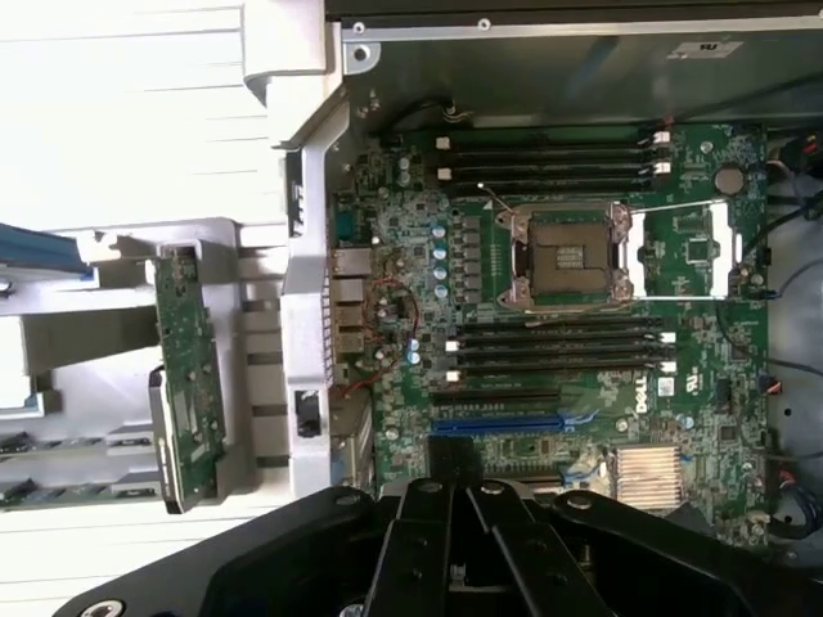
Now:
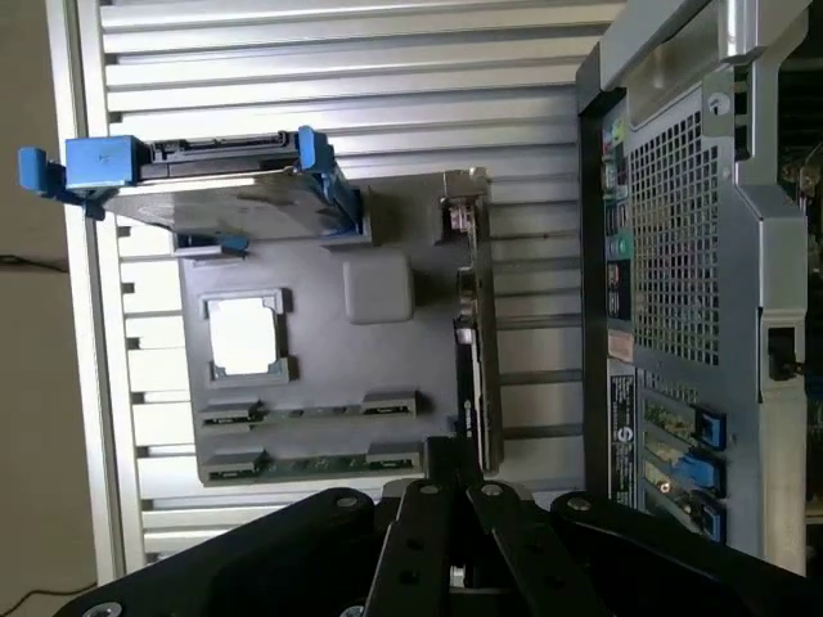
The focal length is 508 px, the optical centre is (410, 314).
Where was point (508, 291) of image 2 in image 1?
[259, 328]
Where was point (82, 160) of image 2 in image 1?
out of view
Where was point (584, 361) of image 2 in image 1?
hidden
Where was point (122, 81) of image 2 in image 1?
out of view
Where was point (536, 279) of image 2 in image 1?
hidden
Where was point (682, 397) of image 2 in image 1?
hidden
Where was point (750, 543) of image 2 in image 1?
hidden
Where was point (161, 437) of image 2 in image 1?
out of view
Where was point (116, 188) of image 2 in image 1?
out of view
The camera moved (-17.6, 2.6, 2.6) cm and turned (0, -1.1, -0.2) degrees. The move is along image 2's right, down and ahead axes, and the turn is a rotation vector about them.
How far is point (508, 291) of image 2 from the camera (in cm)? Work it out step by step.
In image 1: (259, 328)
Lens distortion: small
Without the rotation = (259, 328) rotated by (0, 1.1, 0.2) degrees = (270, 327)
Parallax in x = 270 - 508 = -238 px
Pixels from centre = 270 - 410 = -140 px
Depth = (focal length * move right - pixels from centre * move ahead) / parallax = (508 * (-17.6) - (-140) * 2.6) / (-238) = (-8940.8 - (-364)) / (-238) = -8576.8 / (-238) = 36.0 cm
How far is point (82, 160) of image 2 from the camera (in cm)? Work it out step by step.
In image 1: out of view, so can't triangulate
Depth: about 19.5 cm
